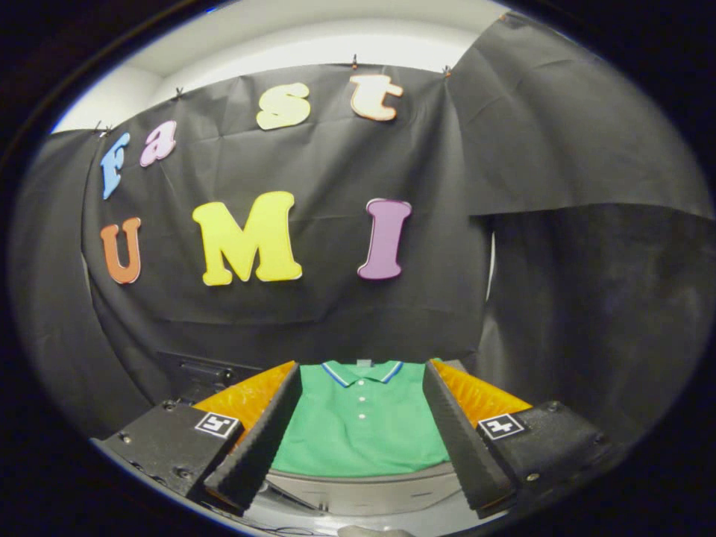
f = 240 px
Q: What's the camera depth reading for pixel (515, 348)? Answer in a sentence.
A: The distance from the camera to pixel (515, 348) is 584 mm.
Q: Range to pixel (171, 271)? Answer in a sentence.
A: The depth of pixel (171, 271) is 691 mm.
Q: Estimate how far from the lens pixel (394, 210) is. Answer in a sentence.
A: From where the picture was taken, pixel (394, 210) is about 717 mm away.
Q: How much distance separates the camera from pixel (505, 318)? Answer in a sentence.
A: The depth of pixel (505, 318) is 644 mm.
